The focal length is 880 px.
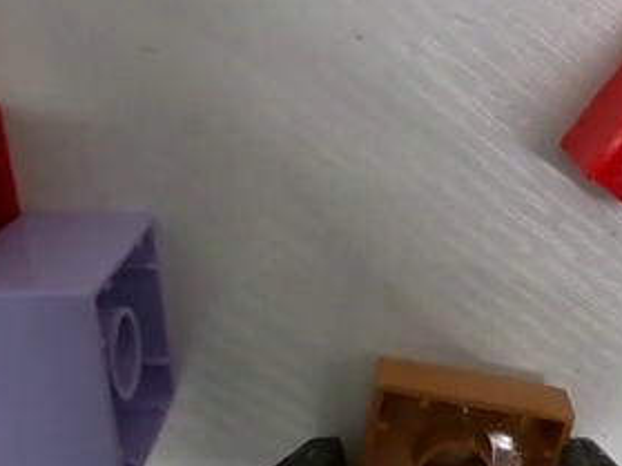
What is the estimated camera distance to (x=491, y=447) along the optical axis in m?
0.14

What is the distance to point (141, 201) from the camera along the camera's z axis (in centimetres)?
13.8

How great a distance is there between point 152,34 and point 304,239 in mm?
35

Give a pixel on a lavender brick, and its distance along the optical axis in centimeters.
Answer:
(50, 360), 11.2 centimeters

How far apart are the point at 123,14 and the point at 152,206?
0.03 metres

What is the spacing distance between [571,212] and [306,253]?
0.04 meters

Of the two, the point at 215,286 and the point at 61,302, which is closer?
the point at 61,302

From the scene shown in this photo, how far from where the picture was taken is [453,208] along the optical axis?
0.438 ft

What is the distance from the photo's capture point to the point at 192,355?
145mm

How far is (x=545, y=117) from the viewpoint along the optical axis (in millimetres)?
128

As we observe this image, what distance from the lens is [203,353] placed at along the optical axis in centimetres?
14.5

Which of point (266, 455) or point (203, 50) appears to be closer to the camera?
point (203, 50)

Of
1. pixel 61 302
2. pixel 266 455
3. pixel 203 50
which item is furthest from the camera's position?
pixel 266 455

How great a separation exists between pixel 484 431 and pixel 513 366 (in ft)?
0.04

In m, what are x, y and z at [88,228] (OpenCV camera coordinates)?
(-0.031, 0.000, 0.132)

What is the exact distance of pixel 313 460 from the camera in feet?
0.42

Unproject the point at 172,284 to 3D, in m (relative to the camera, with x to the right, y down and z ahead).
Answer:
(-0.021, 0.008, 0.141)

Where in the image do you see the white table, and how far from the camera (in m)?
[317, 14], 0.127 m

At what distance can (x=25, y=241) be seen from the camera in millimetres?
126
